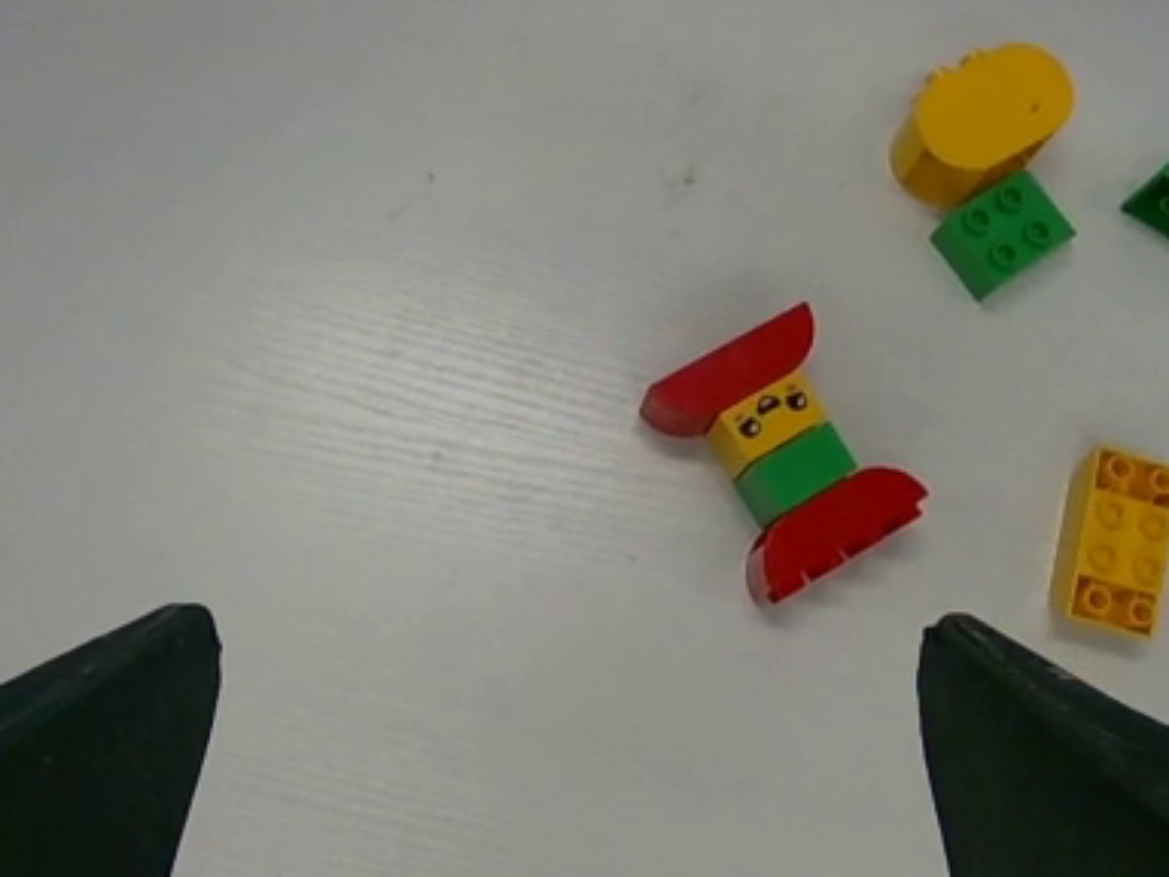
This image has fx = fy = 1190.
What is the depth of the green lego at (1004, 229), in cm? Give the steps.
Real size ≈ 4.4 cm
Edge pixels: (952, 266), (1050, 198)
Apparent size = √((1050 − 952)² + (266 − 198)²) = 119 px
Distance = focal length × real size ÷ apparent size = 1190 × 4.4 ÷ 119 = 44.0 cm
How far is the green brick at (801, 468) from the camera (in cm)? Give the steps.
Real size ≈ 3.6 cm
Edge pixels: (747, 501), (841, 445)
Apparent size = √((841 − 747)² + (501 − 445)²) = 109 px
Distance = focal length × real size ÷ apparent size = 1190 × 3.6 ÷ 109 = 39.3 cm
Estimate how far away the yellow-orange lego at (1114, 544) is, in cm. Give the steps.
Real size ≈ 6.1 cm
Edge pixels: (1101, 625), (1130, 454)
Apparent size = √((1130 − 1101)² + (625 − 454)²) = 173 px
Distance = focal length × real size ÷ apparent size = 1190 × 6.1 ÷ 173 = 42.0 cm
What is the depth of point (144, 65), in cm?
43.8
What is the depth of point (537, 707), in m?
0.401
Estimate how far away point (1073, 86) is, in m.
0.433
